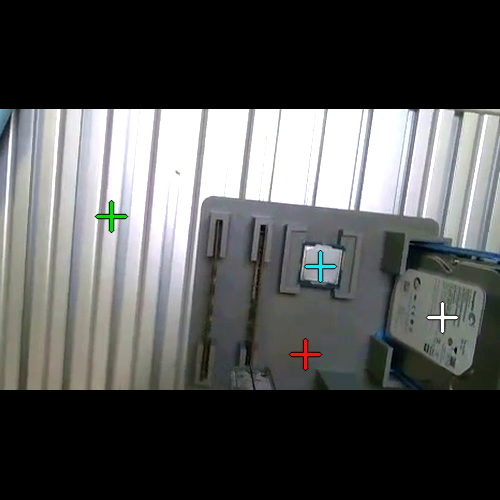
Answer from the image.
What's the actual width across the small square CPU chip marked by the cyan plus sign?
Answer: 3.3 cm
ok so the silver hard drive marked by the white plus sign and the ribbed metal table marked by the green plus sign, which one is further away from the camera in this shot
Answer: the ribbed metal table
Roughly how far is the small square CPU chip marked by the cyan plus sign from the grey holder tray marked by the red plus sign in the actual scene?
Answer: 8.1 cm
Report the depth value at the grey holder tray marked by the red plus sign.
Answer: 37.6 cm
